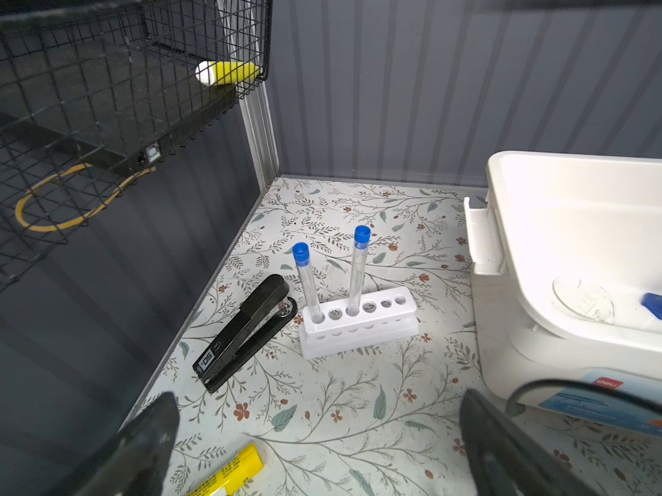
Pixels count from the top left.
Query: In a top-to-bottom list of what's in the photo, would the yellow glue stick @ (228, 473) be placed ahead of the black stapler @ (246, 334)?
Result: no
Query: To move the yellow glue stick @ (228, 473) closer to the middle of the picture, which way would it have to go, right or left?
Result: right
